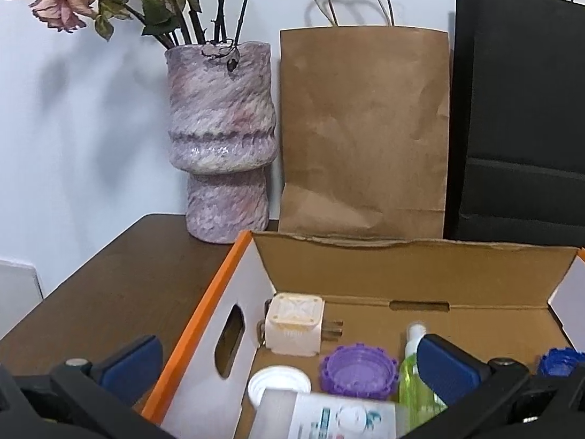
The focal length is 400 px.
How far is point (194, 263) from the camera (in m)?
0.449
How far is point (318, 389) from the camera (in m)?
0.269
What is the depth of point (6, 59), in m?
0.551
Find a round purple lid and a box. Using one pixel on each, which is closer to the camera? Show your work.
Round purple lid: pixel (363, 371), depth ≈ 25.7 cm
Box: pixel (517, 301), depth ≈ 34.7 cm
Depths: 25.7 < 34.7
Answer: round purple lid
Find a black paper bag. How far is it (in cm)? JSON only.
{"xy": [553, 81], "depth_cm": 33.8}
